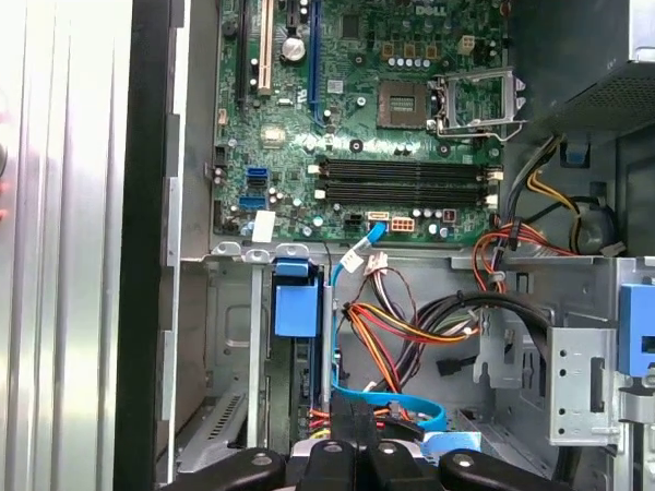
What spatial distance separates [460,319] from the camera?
13.92 inches

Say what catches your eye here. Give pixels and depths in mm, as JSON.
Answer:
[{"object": "blue bracket", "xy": [297, 303], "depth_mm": 223}]

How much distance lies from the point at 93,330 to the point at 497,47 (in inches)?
16.93

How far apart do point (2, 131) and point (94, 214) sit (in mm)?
110

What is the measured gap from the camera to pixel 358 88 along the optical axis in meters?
0.370

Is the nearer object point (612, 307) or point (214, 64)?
point (612, 307)

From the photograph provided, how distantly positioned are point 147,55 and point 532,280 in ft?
0.927

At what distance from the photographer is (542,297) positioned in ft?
0.971

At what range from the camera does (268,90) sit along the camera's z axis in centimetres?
35.6

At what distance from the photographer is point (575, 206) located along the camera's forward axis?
322mm

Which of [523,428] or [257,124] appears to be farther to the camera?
[257,124]

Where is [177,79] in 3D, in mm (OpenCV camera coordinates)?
(-75, -83, 215)

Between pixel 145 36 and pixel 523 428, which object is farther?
pixel 523 428

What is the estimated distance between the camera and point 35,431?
1.218ft

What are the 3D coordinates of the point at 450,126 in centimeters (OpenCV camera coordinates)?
(10.3, -10.0, 36.3)

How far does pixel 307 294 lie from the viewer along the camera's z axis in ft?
0.733

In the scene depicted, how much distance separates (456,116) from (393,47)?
8.0 centimetres

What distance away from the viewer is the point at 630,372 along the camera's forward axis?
0.210 metres
